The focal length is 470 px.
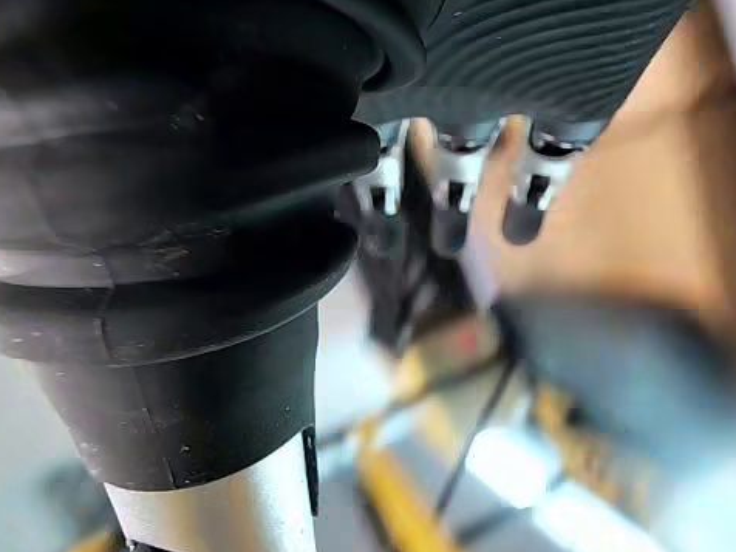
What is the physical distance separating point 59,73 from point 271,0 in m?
0.02

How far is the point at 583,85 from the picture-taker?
91mm

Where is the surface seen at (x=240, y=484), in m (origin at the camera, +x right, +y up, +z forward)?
(-0.021, -0.034, 0.076)

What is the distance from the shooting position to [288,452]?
8.0 cm

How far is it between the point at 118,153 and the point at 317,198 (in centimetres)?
2.5

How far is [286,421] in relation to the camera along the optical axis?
7.6 centimetres

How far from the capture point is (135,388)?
0.06 m

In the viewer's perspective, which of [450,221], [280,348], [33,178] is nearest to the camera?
[33,178]

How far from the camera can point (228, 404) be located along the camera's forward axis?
67 millimetres

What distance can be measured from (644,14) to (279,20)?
0.06 m

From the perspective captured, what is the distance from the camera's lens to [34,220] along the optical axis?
0.157 ft

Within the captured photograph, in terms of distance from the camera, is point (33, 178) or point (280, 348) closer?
point (33, 178)

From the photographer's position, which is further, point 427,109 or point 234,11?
point 427,109

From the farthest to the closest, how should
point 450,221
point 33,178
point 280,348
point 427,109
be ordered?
1. point 450,221
2. point 427,109
3. point 280,348
4. point 33,178

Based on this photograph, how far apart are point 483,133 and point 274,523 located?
0.352ft

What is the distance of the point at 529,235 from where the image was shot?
0.597ft

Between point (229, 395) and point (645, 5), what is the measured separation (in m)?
0.09

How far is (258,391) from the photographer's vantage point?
69 mm

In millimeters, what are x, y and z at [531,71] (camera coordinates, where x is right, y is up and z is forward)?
(29, 36, 83)

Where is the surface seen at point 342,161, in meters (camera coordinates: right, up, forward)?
(-0.003, 0.015, 0.064)

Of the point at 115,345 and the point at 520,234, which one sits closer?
the point at 115,345

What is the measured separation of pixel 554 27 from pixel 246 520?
9.4cm

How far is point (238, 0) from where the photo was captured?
0.05 meters
